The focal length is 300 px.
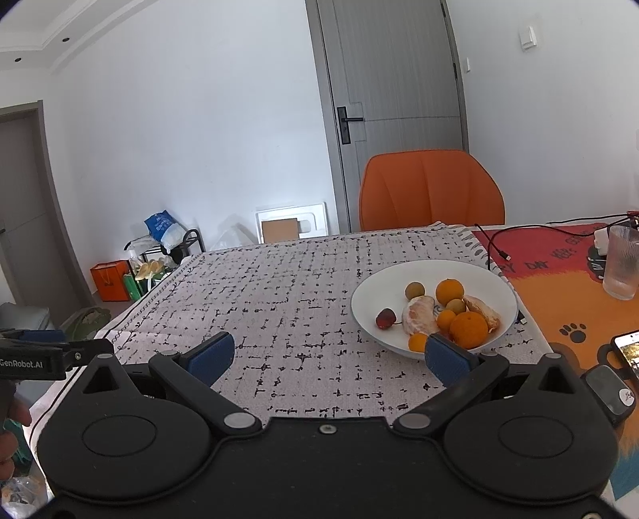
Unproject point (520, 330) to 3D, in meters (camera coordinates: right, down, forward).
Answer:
(0.233, 0.081, 0.300)

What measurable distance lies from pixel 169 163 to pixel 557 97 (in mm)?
2243

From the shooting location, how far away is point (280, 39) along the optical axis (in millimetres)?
1443

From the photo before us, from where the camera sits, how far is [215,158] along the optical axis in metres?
1.802

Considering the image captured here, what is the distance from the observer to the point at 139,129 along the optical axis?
171.4cm

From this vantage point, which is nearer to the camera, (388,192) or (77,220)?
(388,192)

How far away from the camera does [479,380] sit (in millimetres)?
70

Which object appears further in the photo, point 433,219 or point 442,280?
point 433,219

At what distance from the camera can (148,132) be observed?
172.5cm

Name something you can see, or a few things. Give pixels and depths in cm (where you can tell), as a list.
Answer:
- patterned tablecloth [288,304]: 44.6 cm
- glass [621,262]
- white bowl [383,288]: 40.7 cm
- red fruit [385,318]: 34.5 cm
- orange mat [559,304]: 33.5 cm
- phone [627,353]

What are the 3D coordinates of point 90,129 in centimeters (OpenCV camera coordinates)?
(-198.5, -111.4, 169.2)

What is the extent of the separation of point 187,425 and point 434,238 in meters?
0.588

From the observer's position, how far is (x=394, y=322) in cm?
34.5

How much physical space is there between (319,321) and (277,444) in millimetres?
349

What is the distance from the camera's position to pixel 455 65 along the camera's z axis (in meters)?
1.418

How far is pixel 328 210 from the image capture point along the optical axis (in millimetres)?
1899

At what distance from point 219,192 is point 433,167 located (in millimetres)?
1496

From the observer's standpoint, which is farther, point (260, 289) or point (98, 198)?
point (98, 198)
